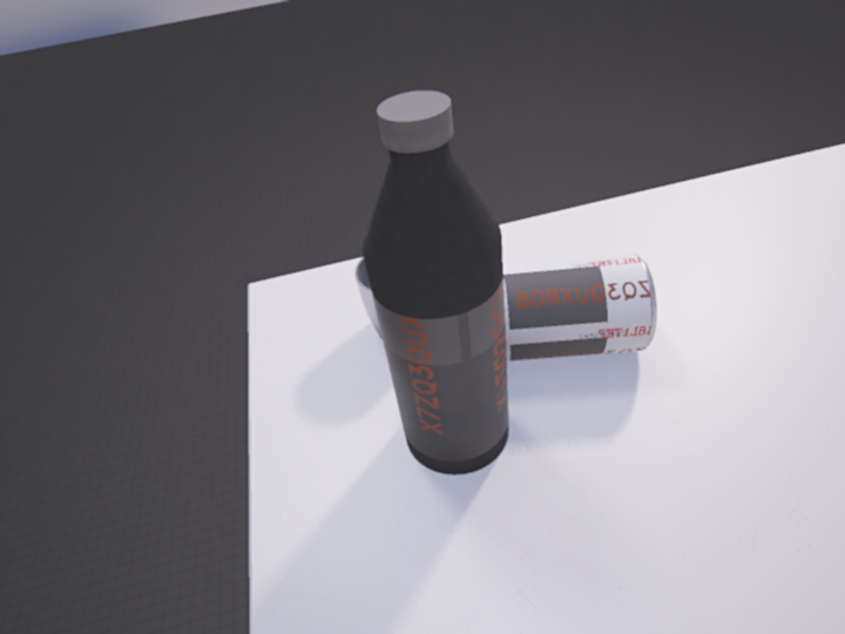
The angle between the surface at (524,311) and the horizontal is 48°.
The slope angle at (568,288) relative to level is 25°.
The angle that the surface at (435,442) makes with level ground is 90°.
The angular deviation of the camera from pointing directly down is 49°.
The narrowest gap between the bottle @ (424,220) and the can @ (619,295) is 0.008 meters.
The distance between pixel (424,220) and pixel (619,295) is 0.174 meters.
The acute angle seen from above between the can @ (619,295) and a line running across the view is 0°.
